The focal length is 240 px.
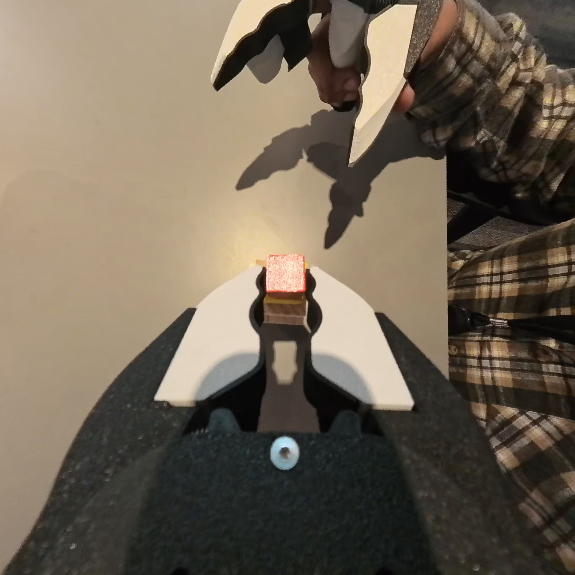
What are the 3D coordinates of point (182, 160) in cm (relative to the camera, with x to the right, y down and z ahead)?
(-12.0, -14.5, 27.5)

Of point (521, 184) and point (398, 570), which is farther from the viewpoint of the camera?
point (521, 184)

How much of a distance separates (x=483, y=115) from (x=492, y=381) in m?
0.286

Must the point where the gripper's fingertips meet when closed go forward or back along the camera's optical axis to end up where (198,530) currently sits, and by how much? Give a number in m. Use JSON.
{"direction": "back", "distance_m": 0.104}

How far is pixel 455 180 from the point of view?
338mm

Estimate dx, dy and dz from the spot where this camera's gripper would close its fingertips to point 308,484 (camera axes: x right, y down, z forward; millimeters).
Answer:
(5, 47, -98)

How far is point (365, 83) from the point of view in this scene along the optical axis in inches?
5.96

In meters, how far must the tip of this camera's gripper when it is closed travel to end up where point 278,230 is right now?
0.140

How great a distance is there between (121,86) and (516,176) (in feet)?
1.610

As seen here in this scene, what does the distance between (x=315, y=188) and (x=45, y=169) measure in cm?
29.6

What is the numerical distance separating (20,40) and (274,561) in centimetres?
51.5

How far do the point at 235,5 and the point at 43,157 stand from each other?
303 mm

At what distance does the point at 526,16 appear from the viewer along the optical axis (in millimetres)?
1312

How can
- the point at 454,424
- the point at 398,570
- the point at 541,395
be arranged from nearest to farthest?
the point at 398,570
the point at 454,424
the point at 541,395

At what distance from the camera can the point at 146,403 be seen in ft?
0.201

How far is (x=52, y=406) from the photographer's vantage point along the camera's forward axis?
22.8 cm

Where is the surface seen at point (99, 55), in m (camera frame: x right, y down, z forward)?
(-0.223, -0.275, 0.287)

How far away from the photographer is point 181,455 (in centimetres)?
4.9

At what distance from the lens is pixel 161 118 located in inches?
11.07

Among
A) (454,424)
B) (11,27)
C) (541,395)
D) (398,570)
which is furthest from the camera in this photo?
(11,27)

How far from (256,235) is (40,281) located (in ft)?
0.732

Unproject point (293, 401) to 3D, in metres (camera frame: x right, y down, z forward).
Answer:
(0.006, 0.116, 0.245)

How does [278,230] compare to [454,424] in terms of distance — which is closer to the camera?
[454,424]

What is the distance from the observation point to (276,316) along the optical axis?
0.156 metres

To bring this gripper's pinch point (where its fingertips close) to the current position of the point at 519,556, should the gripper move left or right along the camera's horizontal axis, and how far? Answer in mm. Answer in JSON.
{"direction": "right", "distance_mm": 40}

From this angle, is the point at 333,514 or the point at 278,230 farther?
the point at 278,230

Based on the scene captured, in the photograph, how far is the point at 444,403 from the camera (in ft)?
0.208
